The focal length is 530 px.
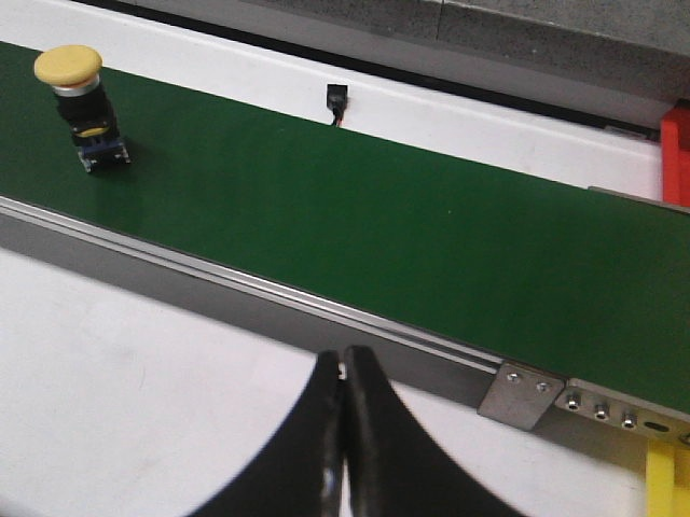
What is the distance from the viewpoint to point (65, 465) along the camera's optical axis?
311mm

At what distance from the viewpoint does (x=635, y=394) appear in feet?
0.896

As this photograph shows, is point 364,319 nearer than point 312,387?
No

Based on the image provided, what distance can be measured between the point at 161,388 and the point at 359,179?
18.9 centimetres

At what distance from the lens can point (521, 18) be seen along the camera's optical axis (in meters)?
0.459

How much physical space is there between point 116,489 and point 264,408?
0.302 feet

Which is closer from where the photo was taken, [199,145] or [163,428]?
[163,428]

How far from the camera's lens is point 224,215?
1.128ft

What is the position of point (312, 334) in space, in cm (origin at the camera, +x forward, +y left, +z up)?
(34.1, 1.9, -5.7)

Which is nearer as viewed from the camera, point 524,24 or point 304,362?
point 304,362

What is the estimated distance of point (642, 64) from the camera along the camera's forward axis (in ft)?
1.470

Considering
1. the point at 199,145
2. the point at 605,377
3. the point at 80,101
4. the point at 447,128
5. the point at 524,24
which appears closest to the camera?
the point at 605,377

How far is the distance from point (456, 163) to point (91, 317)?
28.0 cm

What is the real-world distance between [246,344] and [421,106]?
30.4 centimetres

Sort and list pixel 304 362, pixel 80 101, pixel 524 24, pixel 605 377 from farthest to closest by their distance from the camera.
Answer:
pixel 524 24, pixel 304 362, pixel 80 101, pixel 605 377

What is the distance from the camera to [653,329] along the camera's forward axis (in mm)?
298

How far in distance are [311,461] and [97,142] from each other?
0.329 metres

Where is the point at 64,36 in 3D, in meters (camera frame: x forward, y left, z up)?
(0.597, 0.309, 0.234)

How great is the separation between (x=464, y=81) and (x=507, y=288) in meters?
0.299

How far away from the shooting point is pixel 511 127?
513 millimetres

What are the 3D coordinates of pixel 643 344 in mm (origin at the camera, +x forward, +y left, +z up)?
(292, -164, -54)

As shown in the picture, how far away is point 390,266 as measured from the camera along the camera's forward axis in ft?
1.054

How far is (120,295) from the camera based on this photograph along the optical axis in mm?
387
